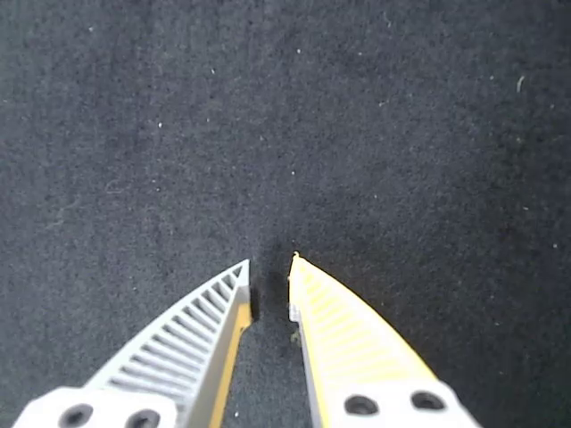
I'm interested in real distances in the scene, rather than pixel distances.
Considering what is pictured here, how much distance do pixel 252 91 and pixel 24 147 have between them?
0.08m

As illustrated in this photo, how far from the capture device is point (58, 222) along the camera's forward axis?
0.438ft

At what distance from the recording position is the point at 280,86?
121 millimetres

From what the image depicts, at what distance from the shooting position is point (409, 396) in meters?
0.07

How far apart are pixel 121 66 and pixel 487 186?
0.12 m

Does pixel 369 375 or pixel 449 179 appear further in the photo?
pixel 449 179

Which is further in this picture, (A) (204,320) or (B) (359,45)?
(B) (359,45)

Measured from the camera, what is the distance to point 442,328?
120mm

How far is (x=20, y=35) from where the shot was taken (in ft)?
0.43

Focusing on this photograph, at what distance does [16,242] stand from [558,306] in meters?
0.17

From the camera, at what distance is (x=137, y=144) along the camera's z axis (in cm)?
12.8

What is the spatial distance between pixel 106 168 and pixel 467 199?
0.361 feet

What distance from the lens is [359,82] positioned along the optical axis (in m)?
0.12

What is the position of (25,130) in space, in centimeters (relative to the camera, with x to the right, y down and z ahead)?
(-8.1, -2.5, 13.2)

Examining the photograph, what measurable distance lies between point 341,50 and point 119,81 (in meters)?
0.07

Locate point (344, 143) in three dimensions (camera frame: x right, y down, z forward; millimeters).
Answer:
(20, -19, 119)

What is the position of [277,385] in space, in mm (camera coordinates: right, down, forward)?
(1, 56, 128)

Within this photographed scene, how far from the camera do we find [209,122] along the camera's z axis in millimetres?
124

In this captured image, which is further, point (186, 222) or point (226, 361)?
point (186, 222)

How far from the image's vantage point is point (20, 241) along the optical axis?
0.14m

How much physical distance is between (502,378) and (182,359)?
0.09m
